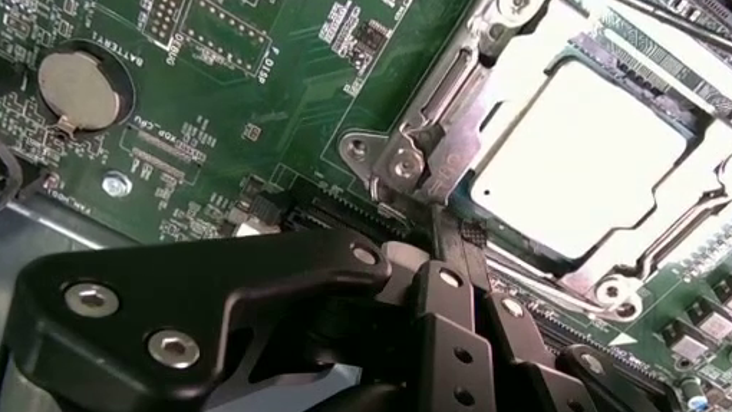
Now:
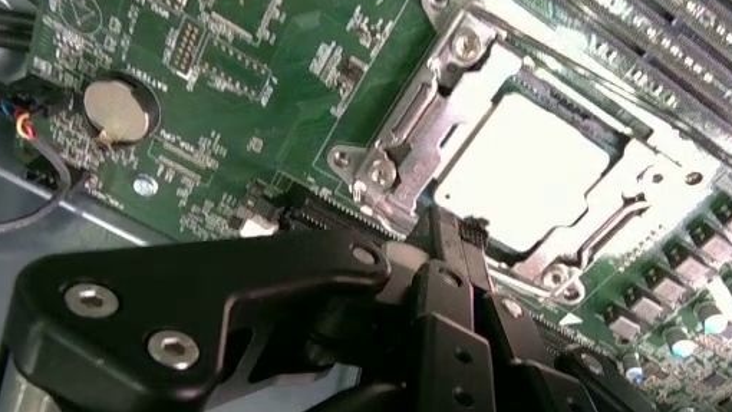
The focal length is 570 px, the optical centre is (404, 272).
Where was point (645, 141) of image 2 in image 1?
[729, 122]
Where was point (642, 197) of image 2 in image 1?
[721, 191]
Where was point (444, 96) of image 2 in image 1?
[486, 67]
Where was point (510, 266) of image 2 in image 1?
[557, 277]
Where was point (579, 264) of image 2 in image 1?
[639, 274]
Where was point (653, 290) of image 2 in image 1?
[726, 304]
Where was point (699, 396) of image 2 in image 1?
out of view
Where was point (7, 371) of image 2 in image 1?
on the gripper
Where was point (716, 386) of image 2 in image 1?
out of view
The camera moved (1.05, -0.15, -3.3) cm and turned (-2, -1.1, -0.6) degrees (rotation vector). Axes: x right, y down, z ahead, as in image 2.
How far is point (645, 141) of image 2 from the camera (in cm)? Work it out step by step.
Same point in image 1: (729, 122)
Lens distortion: small
Without the rotation = (729, 122) rotated by (2, 1.1, 0.6) degrees = (749, 102)
Parallax in x = 749 − 645 = 104 px
Pixels from centre = 749 − 404 = 345 px
Depth = (focal length × move right − pixels from centre × move ahead) ÷ parallax = (570 × 1.05 − 345 × (-3.3)) ÷ 104 = (598.5 − (-1138.5)) ÷ 104 = 1737 ÷ 104 = 16.7 cm
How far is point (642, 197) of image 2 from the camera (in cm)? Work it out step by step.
Same point in image 1: (721, 191)
Lens distortion: small
Without the rotation = (721, 191) rotated by (2, 1.1, 0.6) degrees = (738, 173)
Parallax in x = 738 − 642 = 96 px
Pixels from centre = 738 − 404 = 334 px
Depth = (focal length × move right − pixels from centre × move ahead) ÷ parallax = (570 × 1.05 − 334 × (-3.3)) ÷ 96 = (598.5 − (-1102.2)) ÷ 96 = 1700.7 ÷ 96 = 17.7 cm
